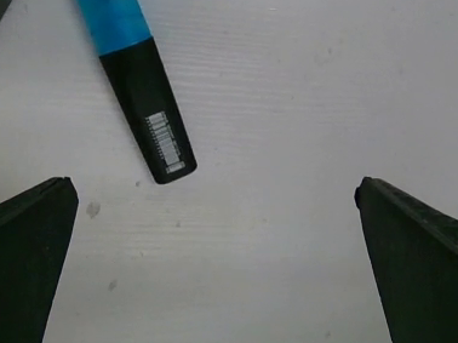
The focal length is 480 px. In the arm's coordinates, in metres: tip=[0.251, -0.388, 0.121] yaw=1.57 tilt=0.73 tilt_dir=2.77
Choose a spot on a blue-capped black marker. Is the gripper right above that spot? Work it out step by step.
Blue-capped black marker: at (135, 79)
Going straight down, the gripper lands at: (164, 129)
Offset right in the image ≈ -0.013 m
Offset up in the image ≈ 0.025 m
Image right, in the arm's axes = (cos(yaw), sin(yaw)) = (cos(1.57), sin(1.57)) = (0.001, 1.000)
Image up, in the arm's axes = (-sin(yaw), cos(yaw)) = (-1.000, 0.001)
Move = offset right × image right + offset up × image up = -0.013 × (0.001, 1.000) + 0.025 × (-1.000, 0.001) = (-0.025, -0.013) m
Goal = tip + move = (0.251, -0.388) + (-0.025, -0.013) = (0.226, -0.401) m
Distance to move = √((-0.025)² + (-0.013)²) = 0.028 m
Lined up (within 0.02 m)? 0.028 ≥ 0.02, so no
